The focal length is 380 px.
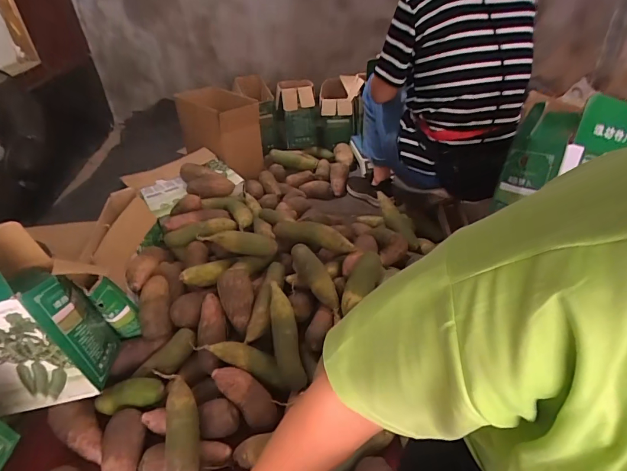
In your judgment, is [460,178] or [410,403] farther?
[460,178]

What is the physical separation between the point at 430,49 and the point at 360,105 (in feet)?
2.252

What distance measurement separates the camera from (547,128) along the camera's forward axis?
2.386 feet

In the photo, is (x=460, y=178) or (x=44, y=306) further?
(x=460, y=178)

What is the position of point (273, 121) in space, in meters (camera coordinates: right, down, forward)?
(-0.198, -0.565, 1.905)

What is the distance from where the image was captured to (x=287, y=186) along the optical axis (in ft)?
5.145

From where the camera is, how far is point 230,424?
0.764 m

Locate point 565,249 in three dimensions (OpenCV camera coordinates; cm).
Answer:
(12.0, 0.7, 18.3)

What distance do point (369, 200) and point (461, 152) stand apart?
477mm

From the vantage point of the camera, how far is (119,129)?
218.2cm

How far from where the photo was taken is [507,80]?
100.2cm

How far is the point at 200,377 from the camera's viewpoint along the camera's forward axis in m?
0.857

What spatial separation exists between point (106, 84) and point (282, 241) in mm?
1839

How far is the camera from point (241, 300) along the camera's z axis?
89.0 centimetres

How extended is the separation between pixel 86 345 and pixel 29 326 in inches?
4.43

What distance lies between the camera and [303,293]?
3.073ft

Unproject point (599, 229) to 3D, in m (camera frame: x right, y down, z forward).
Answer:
(0.133, -0.003, 0.179)

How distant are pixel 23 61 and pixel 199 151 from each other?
826 millimetres

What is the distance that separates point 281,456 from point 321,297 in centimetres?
54.9

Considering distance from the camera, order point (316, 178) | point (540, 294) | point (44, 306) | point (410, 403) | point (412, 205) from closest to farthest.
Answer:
point (540, 294) < point (410, 403) < point (44, 306) < point (412, 205) < point (316, 178)

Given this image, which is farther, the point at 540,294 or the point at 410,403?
the point at 410,403

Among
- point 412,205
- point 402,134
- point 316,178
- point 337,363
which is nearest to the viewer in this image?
point 337,363

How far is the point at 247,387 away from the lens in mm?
797
